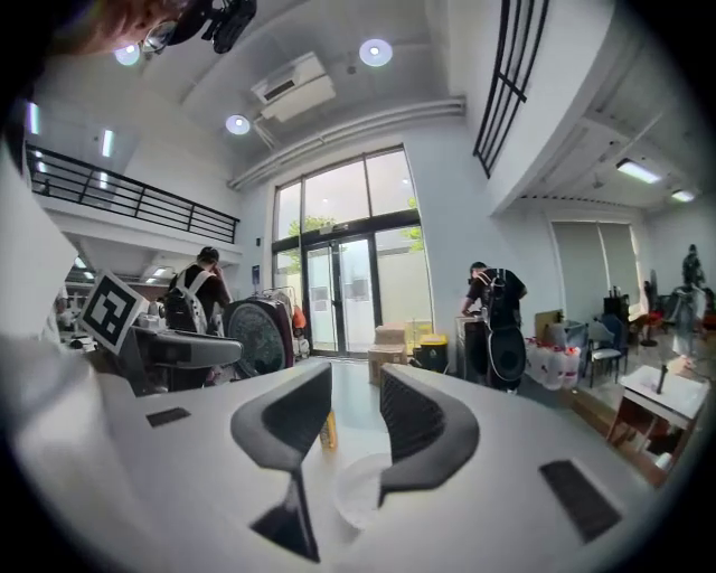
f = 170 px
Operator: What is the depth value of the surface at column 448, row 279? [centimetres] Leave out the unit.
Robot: 243
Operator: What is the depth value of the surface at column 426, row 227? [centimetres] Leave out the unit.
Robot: 260
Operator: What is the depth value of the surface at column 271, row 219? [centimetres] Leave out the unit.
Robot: 393
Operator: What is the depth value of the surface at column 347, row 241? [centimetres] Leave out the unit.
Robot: 336
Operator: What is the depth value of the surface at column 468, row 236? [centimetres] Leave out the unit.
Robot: 235
